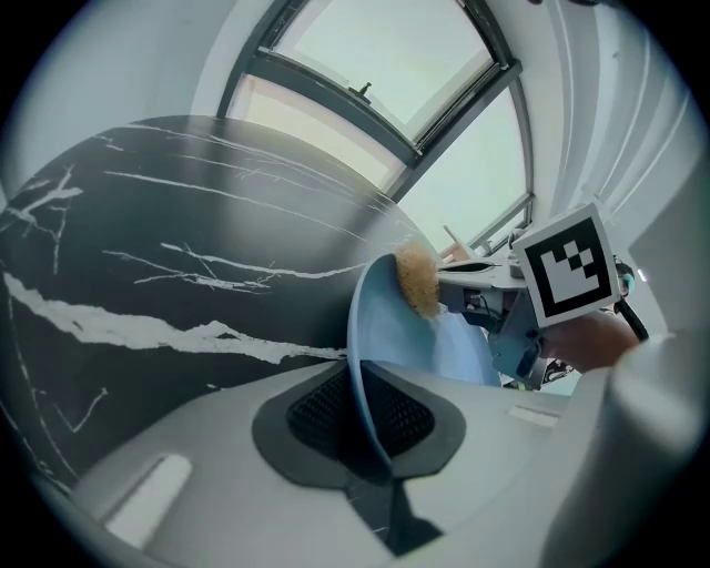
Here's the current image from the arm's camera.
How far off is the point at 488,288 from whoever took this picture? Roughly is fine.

The depth is 0.12 meters.

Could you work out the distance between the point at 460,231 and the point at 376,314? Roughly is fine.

The distance is about 1.98 meters.

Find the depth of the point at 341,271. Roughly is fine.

The depth is 0.17 meters.

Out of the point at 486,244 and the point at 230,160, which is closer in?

That would be the point at 230,160.

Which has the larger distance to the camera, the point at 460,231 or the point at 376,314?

The point at 460,231 is further away.

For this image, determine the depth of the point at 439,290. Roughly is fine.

About 0.16 meters from the camera.

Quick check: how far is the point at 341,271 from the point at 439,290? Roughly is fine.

Around 0.10 meters, point to point.

